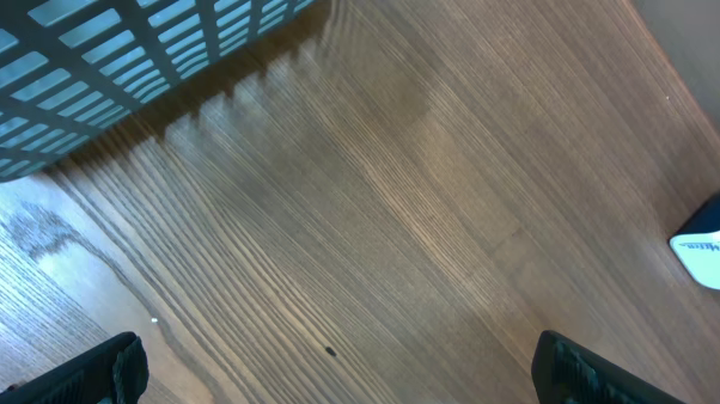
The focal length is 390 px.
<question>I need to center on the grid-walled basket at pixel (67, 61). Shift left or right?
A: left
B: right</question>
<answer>A: left</answer>
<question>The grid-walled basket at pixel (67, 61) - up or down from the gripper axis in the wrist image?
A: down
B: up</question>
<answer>B: up</answer>
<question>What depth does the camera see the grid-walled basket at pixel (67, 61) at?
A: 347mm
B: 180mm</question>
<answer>B: 180mm</answer>
